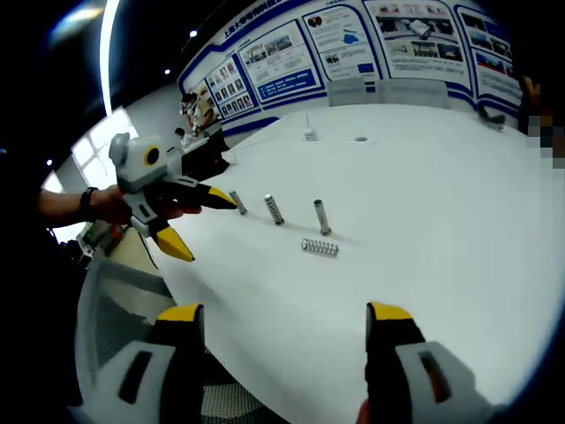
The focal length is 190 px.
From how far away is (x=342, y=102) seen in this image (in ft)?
5.374

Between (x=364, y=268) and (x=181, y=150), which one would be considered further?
(x=181, y=150)

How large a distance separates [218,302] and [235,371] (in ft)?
0.354

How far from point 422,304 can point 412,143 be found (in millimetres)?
421

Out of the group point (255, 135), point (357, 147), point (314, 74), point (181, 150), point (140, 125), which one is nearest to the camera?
point (357, 147)

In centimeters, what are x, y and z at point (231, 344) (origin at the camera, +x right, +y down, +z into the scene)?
(-6.6, 15.5, 18.3)

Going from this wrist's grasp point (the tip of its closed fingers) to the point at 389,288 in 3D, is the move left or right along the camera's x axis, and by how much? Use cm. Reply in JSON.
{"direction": "right", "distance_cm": 11.3}

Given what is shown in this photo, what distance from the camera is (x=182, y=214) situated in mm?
259

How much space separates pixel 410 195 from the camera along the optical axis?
262mm

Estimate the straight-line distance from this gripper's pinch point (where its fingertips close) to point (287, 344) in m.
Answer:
0.086

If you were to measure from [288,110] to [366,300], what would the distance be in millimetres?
2819

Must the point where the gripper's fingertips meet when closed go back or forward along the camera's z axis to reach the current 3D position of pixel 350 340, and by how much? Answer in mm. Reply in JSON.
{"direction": "forward", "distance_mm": 25}

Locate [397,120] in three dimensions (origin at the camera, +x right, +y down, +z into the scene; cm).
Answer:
(42.0, -36.8, 53.2)

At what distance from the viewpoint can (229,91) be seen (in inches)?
104.95

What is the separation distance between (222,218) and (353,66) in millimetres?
2163

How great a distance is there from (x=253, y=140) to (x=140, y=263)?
2.264m

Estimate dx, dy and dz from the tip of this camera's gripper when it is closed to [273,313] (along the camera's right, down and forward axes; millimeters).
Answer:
(-19, 52, 78)

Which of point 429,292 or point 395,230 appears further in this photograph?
point 395,230

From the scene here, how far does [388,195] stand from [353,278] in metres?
0.166

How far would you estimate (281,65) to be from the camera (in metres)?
1.871

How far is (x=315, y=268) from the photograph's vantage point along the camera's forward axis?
0.233 metres

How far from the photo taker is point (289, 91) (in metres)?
2.158

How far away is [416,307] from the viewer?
0.144m

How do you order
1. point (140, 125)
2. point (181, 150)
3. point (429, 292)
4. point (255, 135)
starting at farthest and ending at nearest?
point (140, 125) → point (181, 150) → point (255, 135) → point (429, 292)

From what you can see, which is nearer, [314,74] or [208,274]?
[208,274]

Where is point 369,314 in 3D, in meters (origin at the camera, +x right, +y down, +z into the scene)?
(0.049, 0.055, 0.090)

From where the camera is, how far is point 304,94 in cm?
208.8
